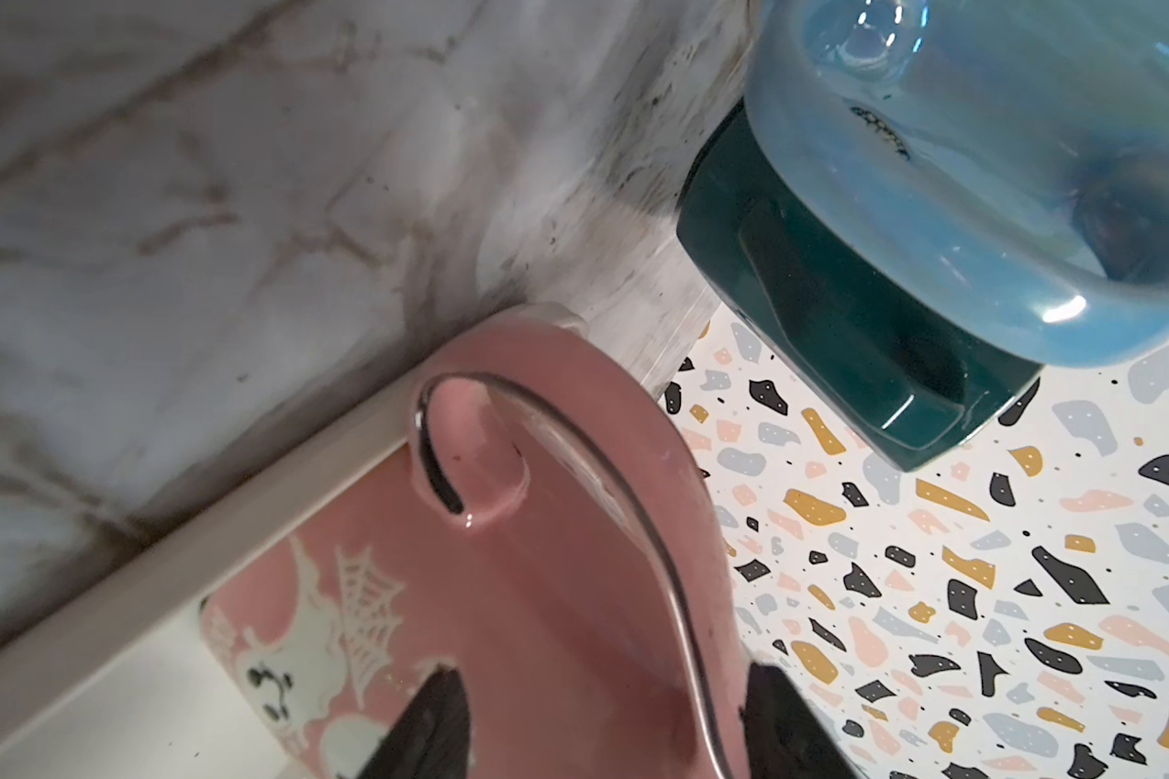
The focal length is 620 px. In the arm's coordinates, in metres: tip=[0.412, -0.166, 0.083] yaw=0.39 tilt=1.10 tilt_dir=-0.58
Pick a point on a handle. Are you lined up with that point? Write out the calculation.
Handle: at (517, 361)
Spot straight below the gripper: (294, 378)
Error right in the image: about 0.027 m
Error up in the image: about 0.010 m
Image right, in the arm's axes = (cos(yaw), sin(yaw)) = (cos(0.39), sin(0.39)) = (0.925, 0.380)
Image up, in the arm's axes = (-sin(yaw), cos(yaw)) = (-0.380, 0.925)
Move = error right * image right + error up * image up = 0.027 * (0.925, 0.380) + 0.010 * (-0.380, 0.925) = (0.021, 0.020) m
Goal = tip + move = (0.412, -0.166) + (0.021, 0.020) = (0.433, -0.146) m
Length of the move = sqrt(0.021^2 + 0.020^2) = 0.029 m
Lined up (within 0.02 m)? 0.029 >= 0.02, so no
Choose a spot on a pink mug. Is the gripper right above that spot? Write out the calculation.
Pink mug: at (517, 555)
Spot straight below the gripper: (294, 378)
Error right in the image: about 0.004 m
Error up in the image: about -0.020 m
Image right, in the arm's axes = (cos(yaw), sin(yaw)) = (cos(0.39), sin(0.39)) = (0.925, 0.380)
Image up, in the arm's axes = (-sin(yaw), cos(yaw)) = (-0.380, 0.925)
Move = error right * image right + error up * image up = 0.004 * (0.925, 0.380) + (-0.020) * (-0.380, 0.925) = (0.011, -0.017) m
Goal = tip + move = (0.412, -0.166) + (0.011, -0.017) = (0.423, -0.183) m
Length of the move = sqrt(0.011^2 + (-0.017)^2) = 0.02025 m
Lined up (within 0.02 m)? 0.02025 >= 0.02, so no
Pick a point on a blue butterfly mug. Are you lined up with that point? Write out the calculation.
Blue butterfly mug: at (1129, 13)
Spot straight below the gripper: (294, 378)
Error right in the image: about 0.135 m
Error up in the image: about 0.021 m
Image right, in the arm's axes = (cos(yaw), sin(yaw)) = (cos(0.39), sin(0.39)) = (0.925, 0.380)
Image up, in the arm's axes = (-sin(yaw), cos(yaw)) = (-0.380, 0.925)
Move = error right * image right + error up * image up = 0.135 * (0.925, 0.380) + 0.021 * (-0.380, 0.925) = (0.117, 0.071) m
Goal = tip + move = (0.412, -0.166) + (0.117, 0.071) = (0.529, -0.095) m
Length of the move = sqrt(0.117^2 + 0.071^2) = 0.137 m
Lined up (within 0.02 m)? 0.137 >= 0.02, so no
